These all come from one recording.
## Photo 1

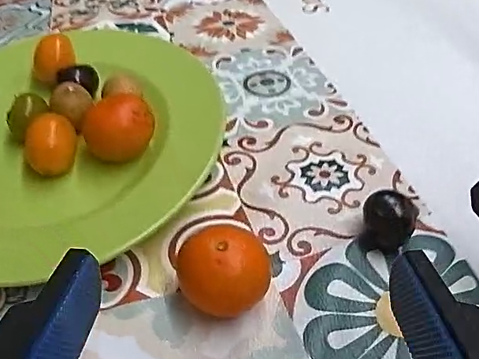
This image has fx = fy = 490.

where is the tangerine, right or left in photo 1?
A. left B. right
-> A.
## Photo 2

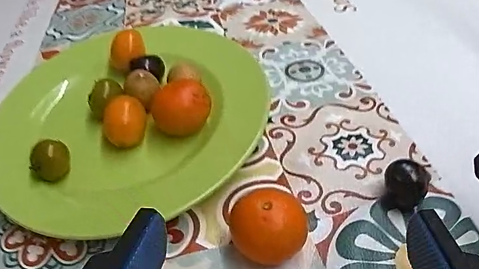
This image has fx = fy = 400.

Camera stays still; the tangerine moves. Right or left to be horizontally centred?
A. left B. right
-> B.
